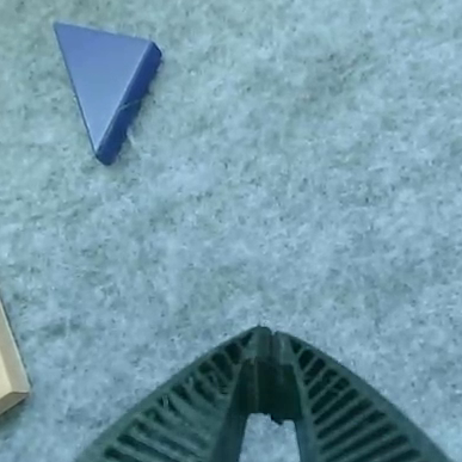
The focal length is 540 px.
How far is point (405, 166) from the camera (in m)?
0.165
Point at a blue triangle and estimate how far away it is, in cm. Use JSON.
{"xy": [111, 68], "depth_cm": 19.2}
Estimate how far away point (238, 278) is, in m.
0.165
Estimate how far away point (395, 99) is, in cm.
17.2
